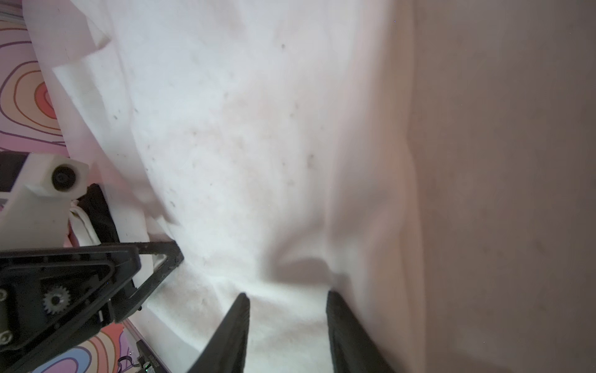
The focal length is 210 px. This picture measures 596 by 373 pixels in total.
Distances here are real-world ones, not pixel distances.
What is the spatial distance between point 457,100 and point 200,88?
8.3 cm

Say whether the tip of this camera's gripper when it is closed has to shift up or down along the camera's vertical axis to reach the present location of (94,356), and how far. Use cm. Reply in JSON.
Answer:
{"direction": "down", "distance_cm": 37.4}

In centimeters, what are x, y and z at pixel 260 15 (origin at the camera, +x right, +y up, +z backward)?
(-0.8, 4.6, -6.0)

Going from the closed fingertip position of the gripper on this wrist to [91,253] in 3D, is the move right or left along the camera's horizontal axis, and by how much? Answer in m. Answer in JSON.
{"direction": "left", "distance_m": 0.131}

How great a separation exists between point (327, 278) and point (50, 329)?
173mm

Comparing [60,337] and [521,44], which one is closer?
[521,44]

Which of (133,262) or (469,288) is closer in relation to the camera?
(469,288)

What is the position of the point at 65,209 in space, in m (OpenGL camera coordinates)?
(-0.198, -0.020, -0.186)

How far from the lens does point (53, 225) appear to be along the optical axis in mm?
177

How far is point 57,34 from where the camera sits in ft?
1.009

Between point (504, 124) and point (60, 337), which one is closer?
point (504, 124)

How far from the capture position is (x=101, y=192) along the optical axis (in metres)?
0.379

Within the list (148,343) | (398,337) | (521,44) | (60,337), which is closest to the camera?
(521,44)

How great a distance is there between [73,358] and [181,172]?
2.485 feet

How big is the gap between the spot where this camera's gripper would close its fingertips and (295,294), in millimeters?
18

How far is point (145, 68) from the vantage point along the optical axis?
97 mm

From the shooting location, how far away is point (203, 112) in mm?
83

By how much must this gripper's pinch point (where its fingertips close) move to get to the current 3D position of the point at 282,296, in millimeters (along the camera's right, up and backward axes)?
(-2, -8, -23)

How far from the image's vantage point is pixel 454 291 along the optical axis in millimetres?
67

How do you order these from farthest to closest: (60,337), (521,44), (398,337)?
(60,337) > (398,337) > (521,44)

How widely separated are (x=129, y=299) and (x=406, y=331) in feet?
0.712

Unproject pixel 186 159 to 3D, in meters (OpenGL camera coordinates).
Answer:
(-0.050, 0.012, -0.104)

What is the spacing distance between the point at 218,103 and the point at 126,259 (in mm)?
127

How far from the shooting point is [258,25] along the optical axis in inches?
2.43

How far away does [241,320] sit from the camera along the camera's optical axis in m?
0.077

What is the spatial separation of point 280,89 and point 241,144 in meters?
0.025

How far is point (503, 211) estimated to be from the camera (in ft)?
0.179
